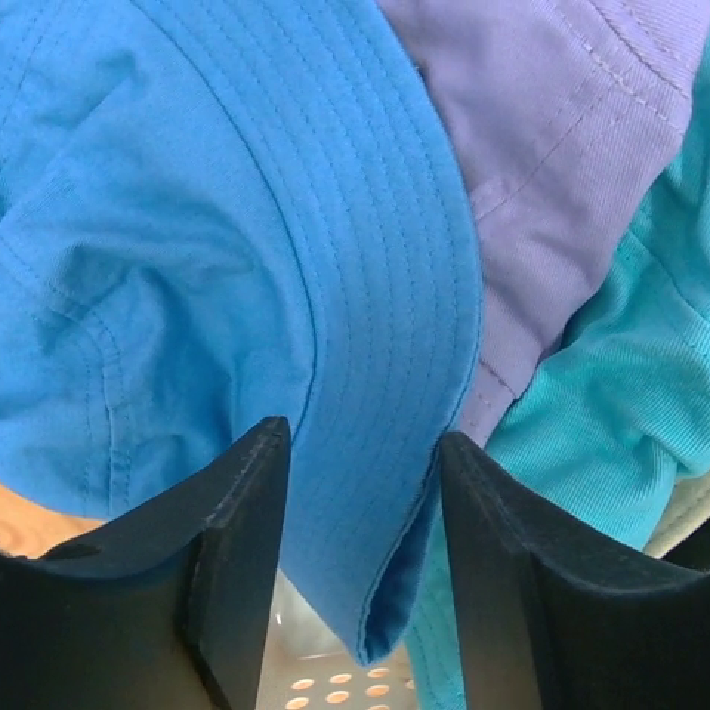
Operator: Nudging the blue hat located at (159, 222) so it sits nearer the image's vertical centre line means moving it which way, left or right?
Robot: right
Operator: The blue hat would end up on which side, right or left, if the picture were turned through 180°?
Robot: right
